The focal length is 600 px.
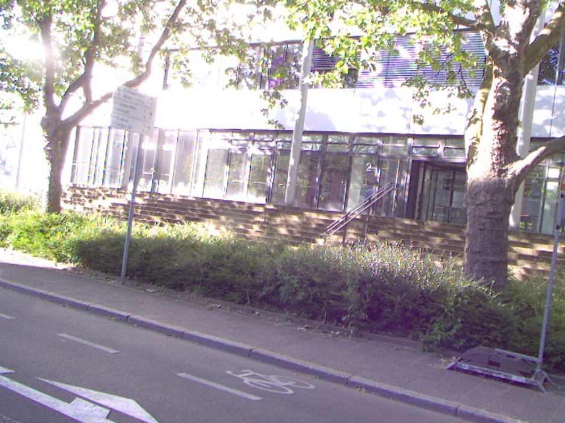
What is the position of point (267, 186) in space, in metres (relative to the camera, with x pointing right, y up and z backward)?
(-0.63, 1.05, -26.00)

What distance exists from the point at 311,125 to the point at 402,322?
16.9m

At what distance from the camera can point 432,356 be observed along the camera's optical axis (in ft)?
26.1

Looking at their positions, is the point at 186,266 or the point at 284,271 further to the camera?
the point at 186,266

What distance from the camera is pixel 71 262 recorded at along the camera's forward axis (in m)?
12.9

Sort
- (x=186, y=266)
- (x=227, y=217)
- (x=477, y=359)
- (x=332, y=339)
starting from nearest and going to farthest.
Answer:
1. (x=477, y=359)
2. (x=332, y=339)
3. (x=186, y=266)
4. (x=227, y=217)

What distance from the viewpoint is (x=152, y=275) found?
37.1 feet

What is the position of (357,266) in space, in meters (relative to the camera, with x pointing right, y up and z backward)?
(1.17, -0.82, -9.20)

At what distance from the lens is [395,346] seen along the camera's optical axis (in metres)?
8.35

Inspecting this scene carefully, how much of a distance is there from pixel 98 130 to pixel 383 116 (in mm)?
18368

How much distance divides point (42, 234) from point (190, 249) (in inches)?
146

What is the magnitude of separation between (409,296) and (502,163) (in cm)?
229

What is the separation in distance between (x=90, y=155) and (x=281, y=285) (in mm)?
25570

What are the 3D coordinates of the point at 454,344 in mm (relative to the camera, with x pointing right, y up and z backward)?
(2332, -1742, -7992)

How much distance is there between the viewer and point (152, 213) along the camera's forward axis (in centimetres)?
2146

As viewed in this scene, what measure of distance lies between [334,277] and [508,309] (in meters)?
2.71

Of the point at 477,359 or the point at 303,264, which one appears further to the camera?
the point at 303,264

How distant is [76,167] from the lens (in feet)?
110

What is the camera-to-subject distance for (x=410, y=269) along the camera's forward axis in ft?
29.8

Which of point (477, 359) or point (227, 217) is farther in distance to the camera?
point (227, 217)

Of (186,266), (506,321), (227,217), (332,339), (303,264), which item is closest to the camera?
(506,321)

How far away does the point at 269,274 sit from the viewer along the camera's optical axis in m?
9.86

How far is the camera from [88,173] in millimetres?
32694
